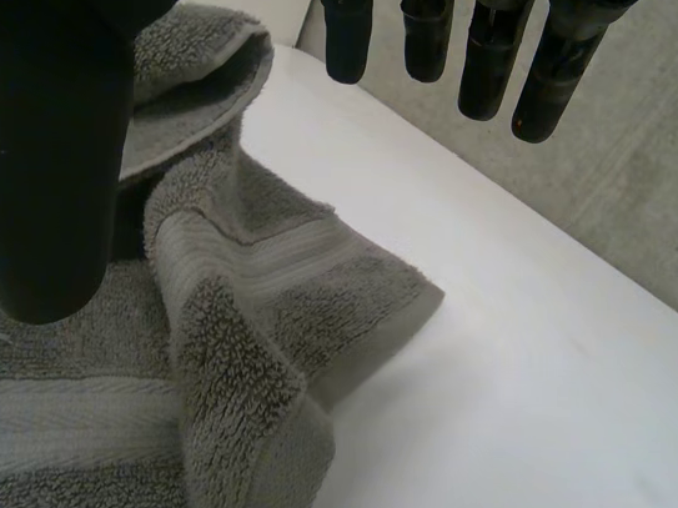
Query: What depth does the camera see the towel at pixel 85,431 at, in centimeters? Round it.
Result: 18 cm.
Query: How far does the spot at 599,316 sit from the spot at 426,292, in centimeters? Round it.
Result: 21 cm.
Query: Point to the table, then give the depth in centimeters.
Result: 533,431, 27 cm
